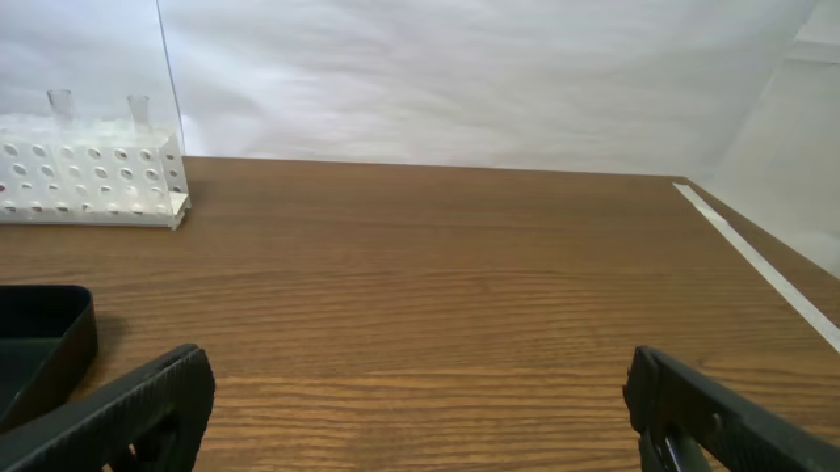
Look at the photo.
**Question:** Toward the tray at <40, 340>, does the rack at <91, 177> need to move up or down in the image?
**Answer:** Down

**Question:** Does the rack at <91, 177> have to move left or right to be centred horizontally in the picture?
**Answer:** Right

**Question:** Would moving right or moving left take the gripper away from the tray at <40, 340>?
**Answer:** Right

